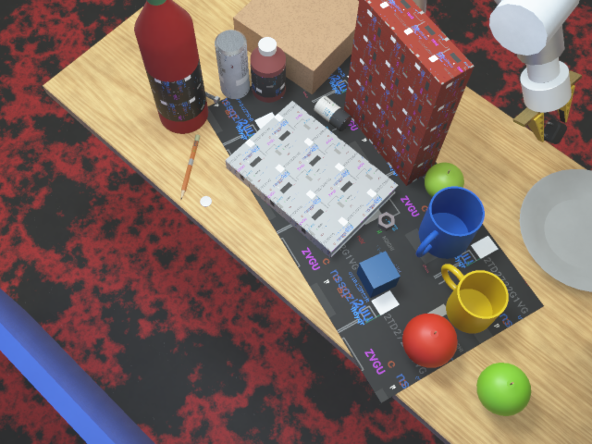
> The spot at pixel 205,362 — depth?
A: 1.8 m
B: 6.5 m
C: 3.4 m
A
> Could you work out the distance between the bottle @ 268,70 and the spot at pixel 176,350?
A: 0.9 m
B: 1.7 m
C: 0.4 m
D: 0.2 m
A
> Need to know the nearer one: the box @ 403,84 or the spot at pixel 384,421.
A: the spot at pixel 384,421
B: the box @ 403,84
B
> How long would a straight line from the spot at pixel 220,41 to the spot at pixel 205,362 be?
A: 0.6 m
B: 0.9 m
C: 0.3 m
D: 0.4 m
B
